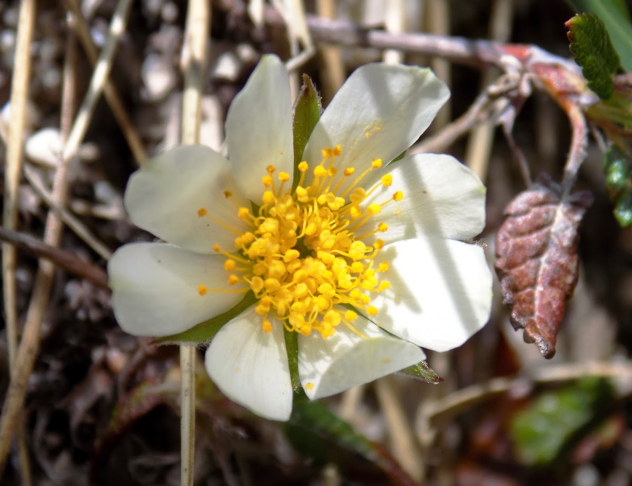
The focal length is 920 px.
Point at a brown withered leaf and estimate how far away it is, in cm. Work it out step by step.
Pixel: (539, 259)
Endpoints: (540, 352), (546, 175)
Size in the image = √((546 - 540)² + (352 - 175)²) = 177 px
True size ≈ 1.3 cm
Distance = focal length · true size / size in the image = 920 · 1.3 / 177 = 6.8 cm
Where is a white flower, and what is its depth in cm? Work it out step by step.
Pixel: (310, 242)
Endpoints: (114, 292), (484, 194)
Size in the image = √((484 - 114)² + (292 - 194)²) = 383 px
True size ≈ 2.7 cm
Distance = focal length · true size / size in the image = 920 · 2.7 / 383 = 6.5 cm
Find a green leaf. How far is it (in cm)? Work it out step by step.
Pixel: (341, 445)
Endpoints: (291, 416), (415, 483)
Size in the image = √((415 - 291)² + (483 - 416)²) = 141 px
True size ≈ 1.2 cm
Distance = focal length · true size / size in the image = 920 · 1.2 / 141 = 7.8 cm
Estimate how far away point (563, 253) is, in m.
0.069
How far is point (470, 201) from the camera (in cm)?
6.5
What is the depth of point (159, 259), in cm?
6.2
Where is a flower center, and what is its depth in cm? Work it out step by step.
Pixel: (309, 250)
Endpoints: (285, 325), (340, 148)
Size in the image = √((340 - 285)² + (325 - 148)²) = 185 px
True size ≈ 1.4 cm
Distance = focal length · true size / size in the image = 920 · 1.4 / 185 = 7.0 cm
